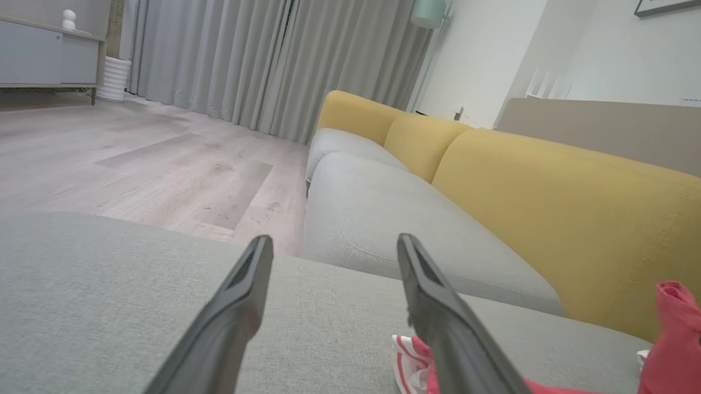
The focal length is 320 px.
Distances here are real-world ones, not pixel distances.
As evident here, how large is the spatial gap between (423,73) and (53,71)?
10.241 feet

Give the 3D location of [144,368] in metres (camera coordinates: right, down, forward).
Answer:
(-0.139, 0.115, 0.195)

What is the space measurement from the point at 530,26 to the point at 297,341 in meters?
2.147

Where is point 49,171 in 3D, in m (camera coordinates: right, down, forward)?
(-1.192, -0.106, 1.166)

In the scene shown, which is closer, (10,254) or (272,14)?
(10,254)

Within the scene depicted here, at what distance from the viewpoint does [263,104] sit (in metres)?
3.533

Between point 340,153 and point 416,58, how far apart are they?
2.543m

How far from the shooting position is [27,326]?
19.5cm

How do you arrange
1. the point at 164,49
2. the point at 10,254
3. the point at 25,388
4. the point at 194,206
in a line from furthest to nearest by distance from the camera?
the point at 164,49 → the point at 194,206 → the point at 10,254 → the point at 25,388

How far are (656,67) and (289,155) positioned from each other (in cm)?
237.8

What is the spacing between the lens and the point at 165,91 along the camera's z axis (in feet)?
11.009

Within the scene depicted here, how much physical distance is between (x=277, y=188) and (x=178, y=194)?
614 mm

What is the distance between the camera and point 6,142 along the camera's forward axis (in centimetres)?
126.8

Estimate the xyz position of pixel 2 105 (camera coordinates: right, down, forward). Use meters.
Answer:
(-2.024, -0.543, 1.678)

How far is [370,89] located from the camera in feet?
11.911

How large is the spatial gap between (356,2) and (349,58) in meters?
0.526

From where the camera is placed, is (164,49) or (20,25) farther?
(164,49)

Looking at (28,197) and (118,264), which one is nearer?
(118,264)

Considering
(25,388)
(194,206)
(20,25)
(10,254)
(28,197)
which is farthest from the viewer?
(20,25)

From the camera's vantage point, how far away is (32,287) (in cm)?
23.1

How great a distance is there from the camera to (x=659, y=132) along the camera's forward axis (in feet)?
3.238

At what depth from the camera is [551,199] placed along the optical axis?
91.5 centimetres

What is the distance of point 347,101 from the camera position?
2805mm
